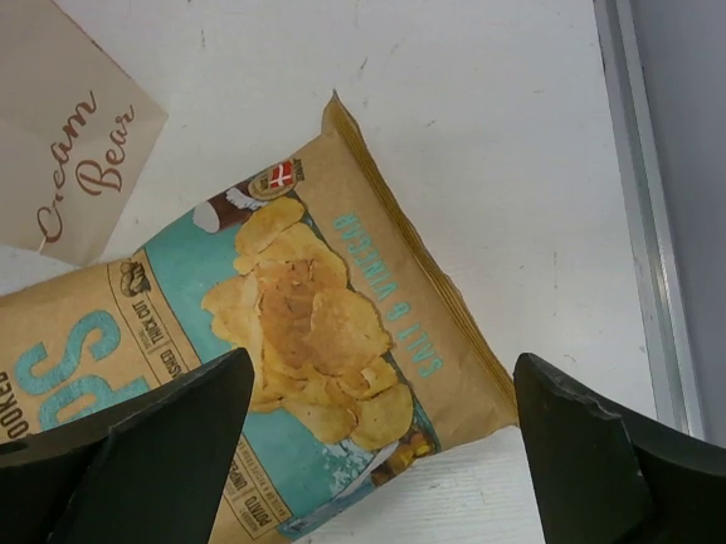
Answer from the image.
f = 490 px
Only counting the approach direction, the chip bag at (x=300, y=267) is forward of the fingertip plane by 83 mm.
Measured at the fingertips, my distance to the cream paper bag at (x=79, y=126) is 208 mm.
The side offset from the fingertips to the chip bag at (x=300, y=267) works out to 43 mm left.
